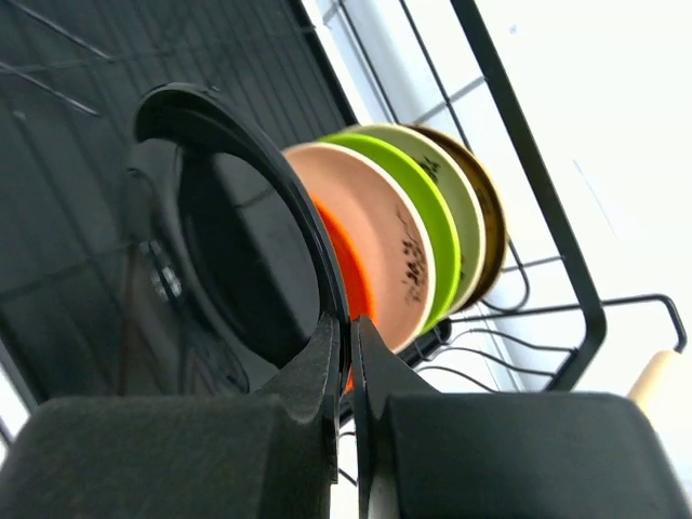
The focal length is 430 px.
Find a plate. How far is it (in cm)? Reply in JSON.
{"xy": [361, 195], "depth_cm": 26.3}
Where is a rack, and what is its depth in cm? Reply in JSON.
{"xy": [76, 76], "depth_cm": 29.0}
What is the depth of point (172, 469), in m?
0.030
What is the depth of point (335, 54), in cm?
41.2
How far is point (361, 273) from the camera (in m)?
0.217
